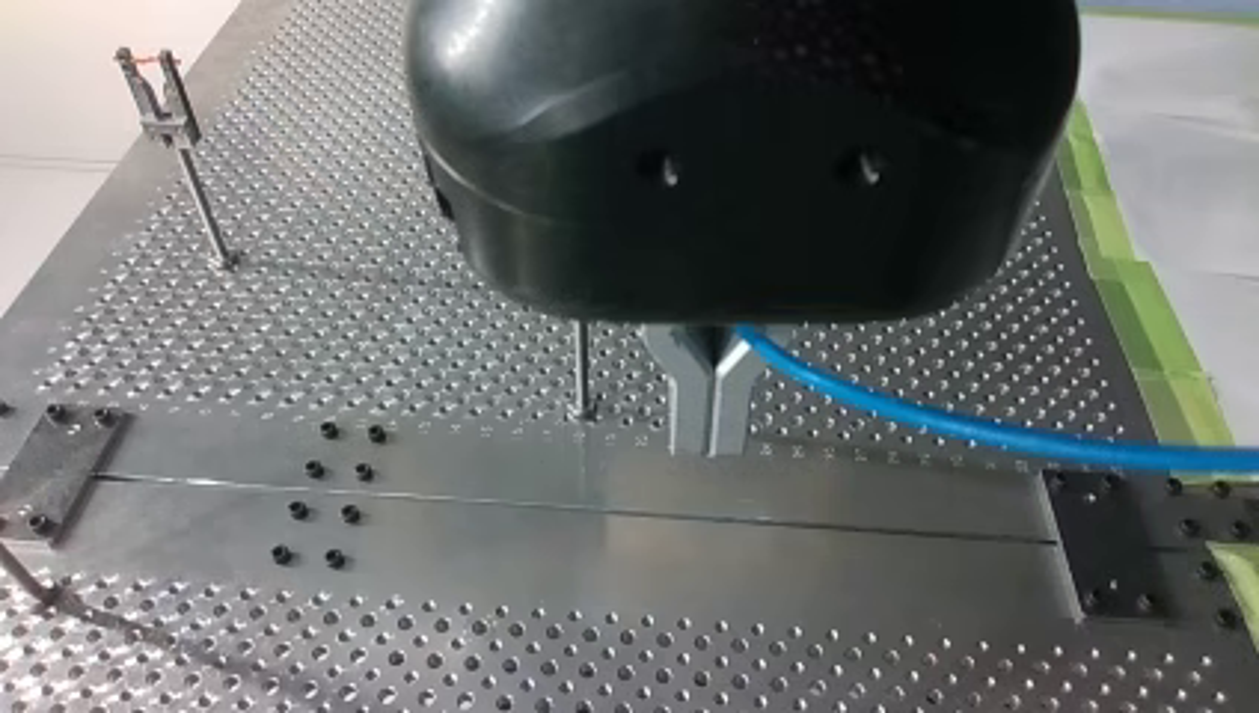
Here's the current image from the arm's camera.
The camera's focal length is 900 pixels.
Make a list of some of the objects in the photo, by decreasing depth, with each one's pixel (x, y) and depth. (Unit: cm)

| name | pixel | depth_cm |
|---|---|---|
| thin metal rod | [185, 158] | 60.8 |
| thin metal rod | [583, 405] | 58.8 |
| metal clamp | [173, 123] | 58.1 |

